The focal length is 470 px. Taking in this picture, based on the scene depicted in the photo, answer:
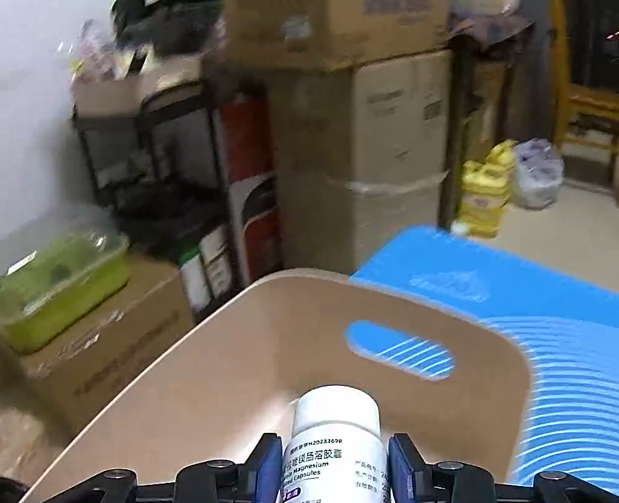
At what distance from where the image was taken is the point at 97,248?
0.93m

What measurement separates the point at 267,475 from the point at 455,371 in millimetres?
220

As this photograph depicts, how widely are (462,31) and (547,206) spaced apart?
36.61 inches

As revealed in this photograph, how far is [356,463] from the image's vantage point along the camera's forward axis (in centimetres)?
11.4

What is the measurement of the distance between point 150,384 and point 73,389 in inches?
27.26

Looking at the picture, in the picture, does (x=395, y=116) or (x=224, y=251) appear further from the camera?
(x=224, y=251)

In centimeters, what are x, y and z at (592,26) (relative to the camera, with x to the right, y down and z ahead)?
(171.0, -152.3, 231.9)

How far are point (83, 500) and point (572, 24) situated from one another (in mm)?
3163

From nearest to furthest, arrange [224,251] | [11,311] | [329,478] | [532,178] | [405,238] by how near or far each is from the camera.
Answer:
[329,478]
[405,238]
[11,311]
[224,251]
[532,178]

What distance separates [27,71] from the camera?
3.046ft

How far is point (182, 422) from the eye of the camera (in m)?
0.29

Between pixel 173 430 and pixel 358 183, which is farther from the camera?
pixel 358 183

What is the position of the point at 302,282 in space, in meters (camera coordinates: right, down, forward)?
(-0.005, 0.022, 0.335)

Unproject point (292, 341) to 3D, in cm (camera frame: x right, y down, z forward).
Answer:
(-1.4, 6.9, 35.6)

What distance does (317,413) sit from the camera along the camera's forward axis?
0.13m

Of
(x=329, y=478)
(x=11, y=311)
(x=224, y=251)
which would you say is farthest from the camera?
(x=224, y=251)

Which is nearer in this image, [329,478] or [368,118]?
[329,478]

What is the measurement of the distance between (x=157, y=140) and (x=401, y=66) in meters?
0.64

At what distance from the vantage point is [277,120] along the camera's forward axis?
3.413 feet

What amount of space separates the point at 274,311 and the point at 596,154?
2.49 m

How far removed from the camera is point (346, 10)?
0.77 m

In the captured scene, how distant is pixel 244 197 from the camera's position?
1145 millimetres

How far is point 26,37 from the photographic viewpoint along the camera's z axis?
896mm
